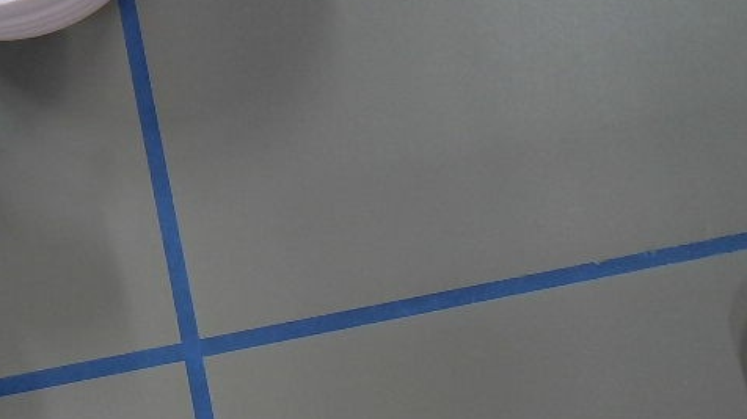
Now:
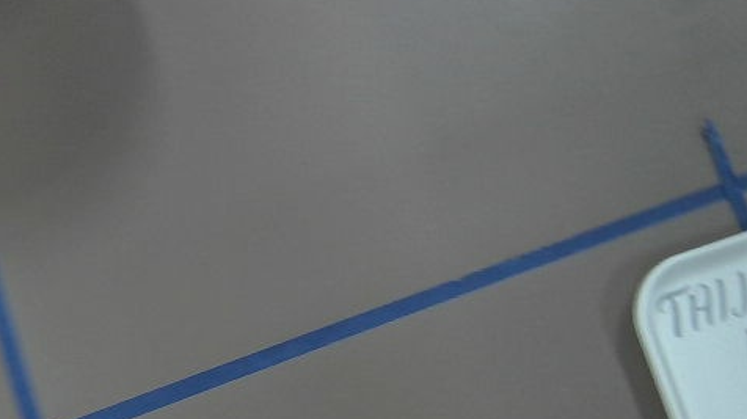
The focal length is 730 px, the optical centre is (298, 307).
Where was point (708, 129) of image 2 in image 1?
out of view
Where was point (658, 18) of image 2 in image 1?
out of view
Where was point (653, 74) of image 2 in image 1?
out of view
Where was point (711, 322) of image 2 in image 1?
out of view
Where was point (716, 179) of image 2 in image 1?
out of view
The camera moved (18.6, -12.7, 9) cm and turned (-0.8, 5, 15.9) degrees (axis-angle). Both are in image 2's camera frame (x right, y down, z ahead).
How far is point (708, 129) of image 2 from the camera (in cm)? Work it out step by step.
In image 1: out of view, so can't triangulate
Depth ≈ 38.1 cm
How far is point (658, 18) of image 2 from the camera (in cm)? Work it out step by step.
In image 1: out of view, so can't triangulate
Depth ≈ 38.6 cm
